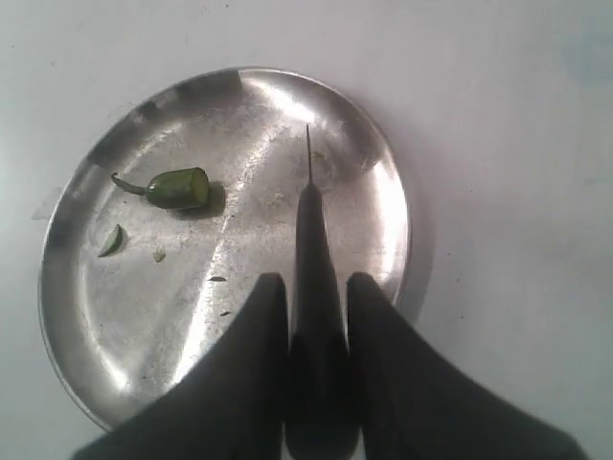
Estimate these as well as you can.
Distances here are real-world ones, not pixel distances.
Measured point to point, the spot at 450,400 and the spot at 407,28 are 36.5 centimeters apart.
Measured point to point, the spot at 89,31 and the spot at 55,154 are 15.2 centimeters apart.
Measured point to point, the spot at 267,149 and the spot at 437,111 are 12.5 centimeters apart.
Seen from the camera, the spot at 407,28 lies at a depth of 38.4 centimeters.
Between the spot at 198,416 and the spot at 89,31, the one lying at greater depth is the spot at 89,31.
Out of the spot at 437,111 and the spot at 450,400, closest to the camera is the spot at 450,400.
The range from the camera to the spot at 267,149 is 33.9 centimeters.
